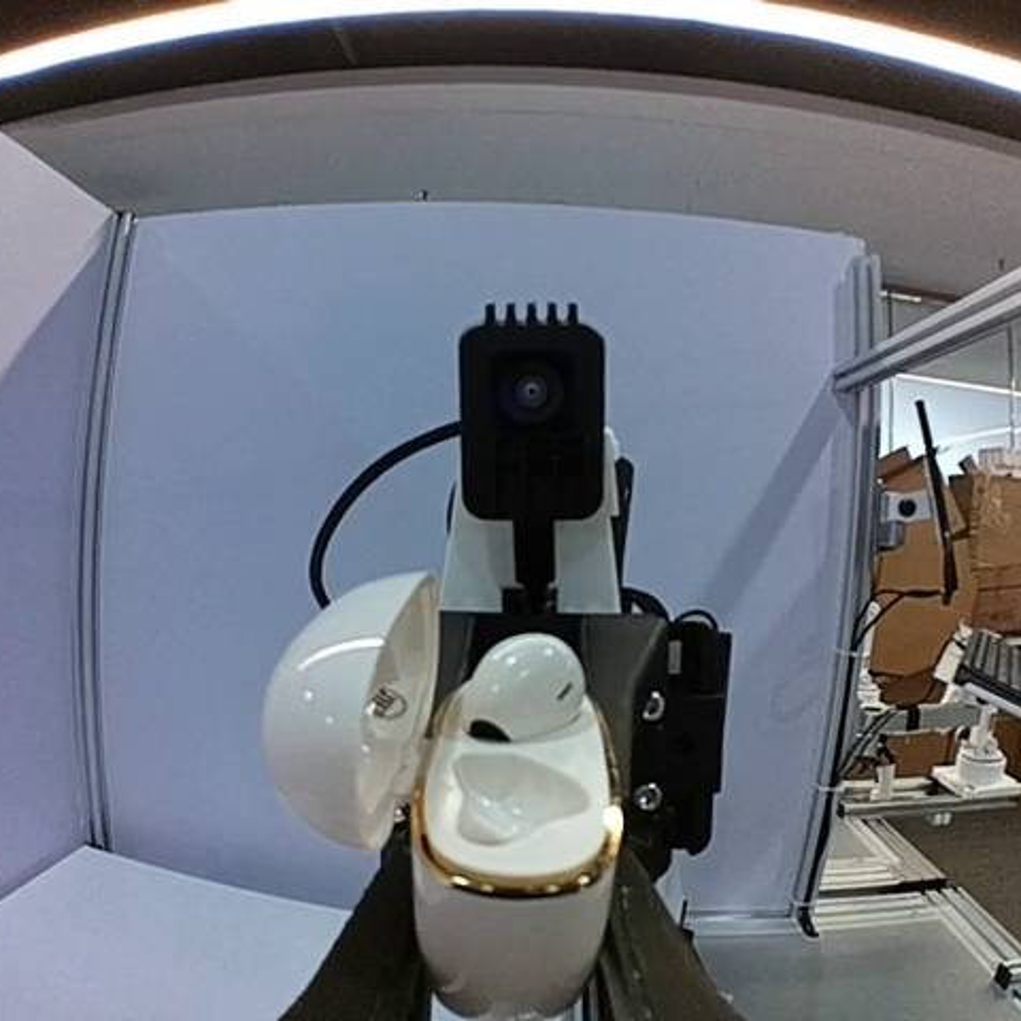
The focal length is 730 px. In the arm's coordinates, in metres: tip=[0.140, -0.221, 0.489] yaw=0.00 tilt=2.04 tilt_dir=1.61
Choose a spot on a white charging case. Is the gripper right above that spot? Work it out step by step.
White charging case: pixel (509, 894)
Going straight down, the gripper lands at: (508, 874)
Error right in the picture: about -0.001 m
Error up in the picture: about -0.029 m
Picture right, in the arm's axes = (cos(yaw), sin(yaw)) = (cos(0.00), sin(0.00)) = (1.000, 0.000)
Picture up, in the arm's axes = (-sin(yaw), cos(yaw)) = (0.000, 1.000)
Move = error right * picture right + error up * picture up = -0.001 * (1.000, 0.000) + (-0.029) * (0.000, 1.000) = (-0.001, -0.029) m
New position = tip + move = (0.140, -0.221) + (-0.001, -0.029) = (0.139, -0.250) m
Length of the move = sqrt((-0.001)^2 + (-0.029)^2) = 0.029 m
Lined up (within 0.02 m)? 0.029 >= 0.02, so no
